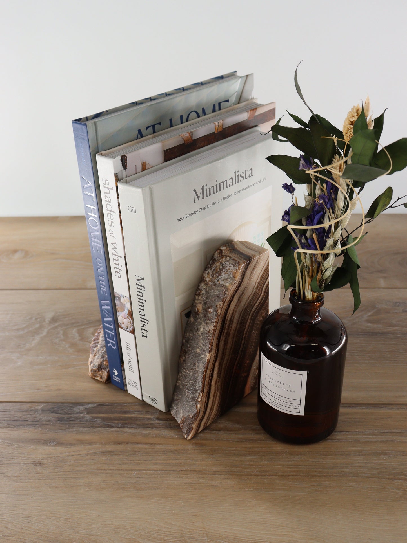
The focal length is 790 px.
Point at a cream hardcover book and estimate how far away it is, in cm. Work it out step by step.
Location: (135, 165)
Opposite edges: (128, 391), (198, 113)
Size in the image = sqrt((198 - 128)^2 + (391 - 113)^2) = 287 px
Actual size: about 28.1 cm
Distance = focal length * actual size / size in the image = 790 * 28.1 / 287 = 77.3 cm
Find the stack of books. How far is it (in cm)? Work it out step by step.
Location: (170, 213)
Opposite edges: (124, 389), (208, 79)
Size in the image = sqrt((208 - 124)^2 + (389 - 79)^2) = 321 px
Actual size: about 31.5 cm
Distance = focal length * actual size / size in the image = 790 * 31.5 / 321 = 77.5 cm
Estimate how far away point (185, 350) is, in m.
0.79
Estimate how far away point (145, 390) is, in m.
0.83
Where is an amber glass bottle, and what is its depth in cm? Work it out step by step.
Location: (300, 371)
Opposite edges: (295, 442), (305, 301)
Size in the image = sqrt((305 - 295)^2 + (442 - 301)^2) = 141 px
Actual size: about 13.3 cm
Distance = focal length * actual size / size in the image = 790 * 13.3 / 141 = 74.5 cm
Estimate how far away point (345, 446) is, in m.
0.77
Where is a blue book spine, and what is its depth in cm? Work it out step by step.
Location: (98, 253)
Opposite edges: (78, 123), (120, 387)
Size in the image = sqrt((120 - 78)^2 + (387 - 123)^2) = 267 px
Actual size: about 26.6 cm
Distance = focal length * actual size / size in the image = 790 * 26.6 / 267 = 78.7 cm
